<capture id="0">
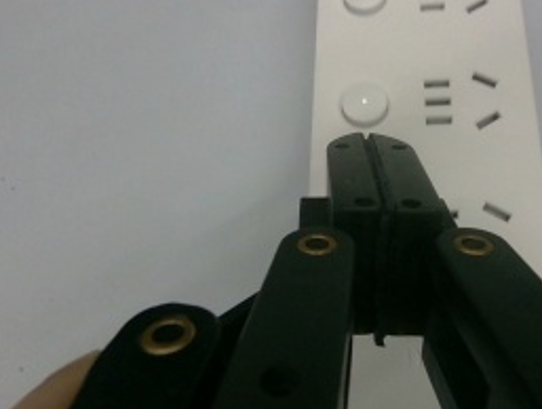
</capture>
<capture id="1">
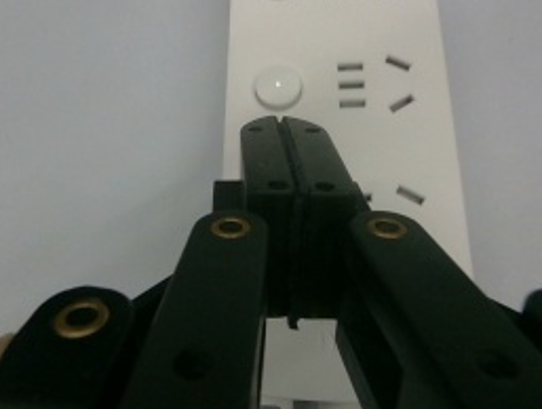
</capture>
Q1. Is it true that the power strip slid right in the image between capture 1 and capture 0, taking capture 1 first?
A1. Yes.

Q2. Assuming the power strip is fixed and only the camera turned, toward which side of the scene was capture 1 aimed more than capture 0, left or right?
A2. Right.

